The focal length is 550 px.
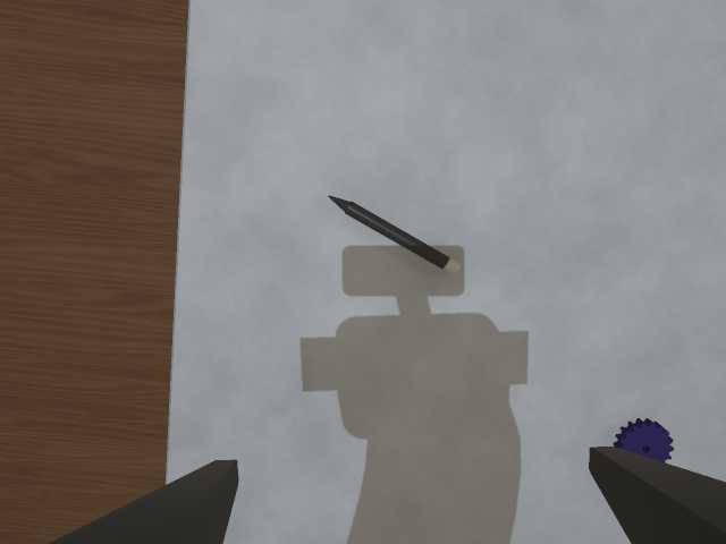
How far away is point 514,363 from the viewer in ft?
1.380

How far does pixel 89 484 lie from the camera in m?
1.194

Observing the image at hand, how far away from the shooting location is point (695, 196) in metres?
0.402

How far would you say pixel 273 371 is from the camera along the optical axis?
1.378 ft

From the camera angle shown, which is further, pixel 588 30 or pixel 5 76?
pixel 5 76

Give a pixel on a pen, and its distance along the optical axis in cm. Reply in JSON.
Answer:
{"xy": [398, 236], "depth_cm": 39.5}

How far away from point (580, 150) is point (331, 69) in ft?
0.610

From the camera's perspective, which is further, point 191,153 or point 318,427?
point 318,427

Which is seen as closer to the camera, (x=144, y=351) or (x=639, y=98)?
(x=639, y=98)

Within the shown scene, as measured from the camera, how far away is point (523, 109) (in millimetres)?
391

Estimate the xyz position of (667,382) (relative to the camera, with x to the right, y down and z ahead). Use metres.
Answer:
(0.234, 0.085, 0.424)

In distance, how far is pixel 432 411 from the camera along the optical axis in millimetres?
426

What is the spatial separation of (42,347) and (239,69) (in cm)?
100.1

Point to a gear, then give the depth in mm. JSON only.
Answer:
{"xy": [646, 440], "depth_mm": 422}

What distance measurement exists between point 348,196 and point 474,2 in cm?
15.8

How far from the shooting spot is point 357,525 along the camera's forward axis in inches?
17.36

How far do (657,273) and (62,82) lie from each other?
1093mm

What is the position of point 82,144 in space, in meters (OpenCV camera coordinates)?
(-0.550, -0.250, 1.082)

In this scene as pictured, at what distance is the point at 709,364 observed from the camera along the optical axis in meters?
0.422
